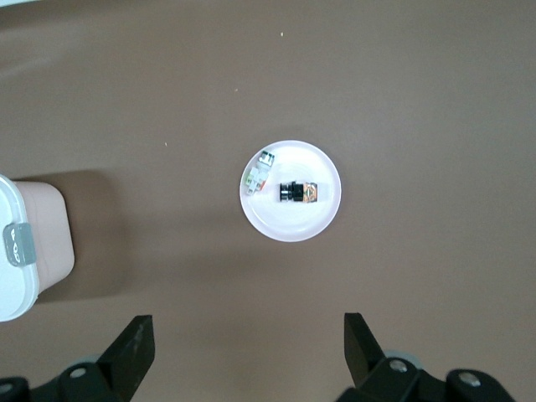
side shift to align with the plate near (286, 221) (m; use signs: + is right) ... 0.045
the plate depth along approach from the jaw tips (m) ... 0.446
